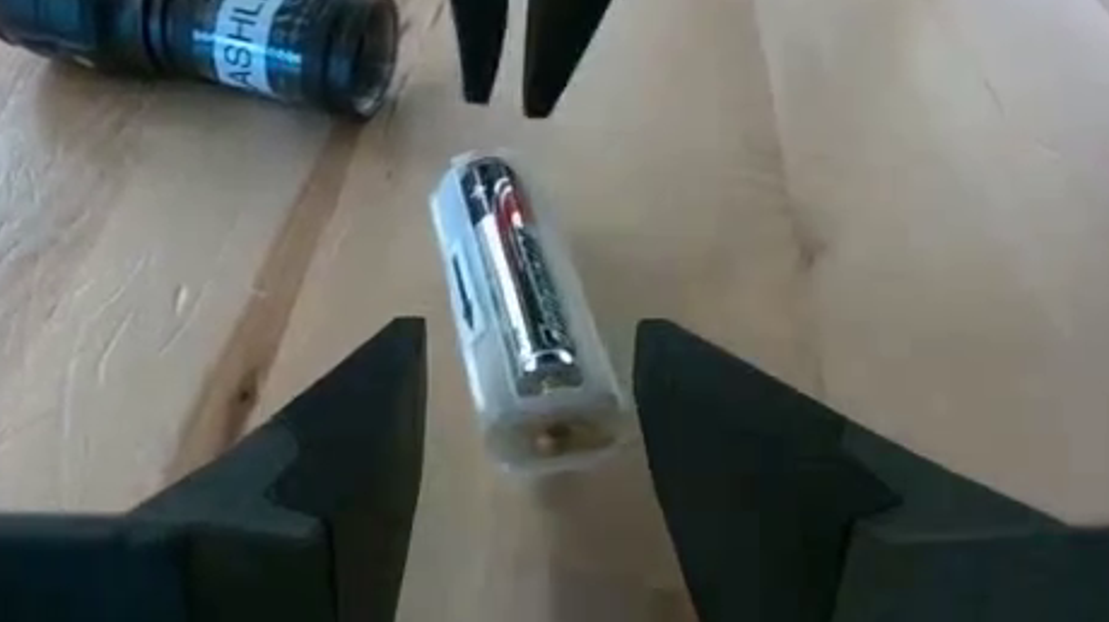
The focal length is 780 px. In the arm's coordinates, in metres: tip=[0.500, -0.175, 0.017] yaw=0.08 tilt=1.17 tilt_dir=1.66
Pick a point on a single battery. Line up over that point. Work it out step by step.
Single battery: pixel (524, 271)
Where the gripper would land: (529, 354)
Error right in the image: about 0.000 m
Error up in the image: about 0.014 m
Image right, in the arm's axes = (cos(yaw), sin(yaw)) = (cos(0.08), sin(0.08)) = (0.997, 0.080)
Image up, in the arm's axes = (-sin(yaw), cos(yaw)) = (-0.080, 0.997)
Move = error right * image right + error up * image up = 0.000 * (0.997, 0.080) + 0.014 * (-0.080, 0.997) = (-0.001, 0.014) m
Target = tip + move = (0.500, -0.175) + (-0.001, 0.014) = (0.499, -0.161) m
Length of the move = sqrt((-0.001)^2 + 0.014^2) = 0.014 m
Already lined up (within 0.02 m)? 0.014 < 0.02, so yes
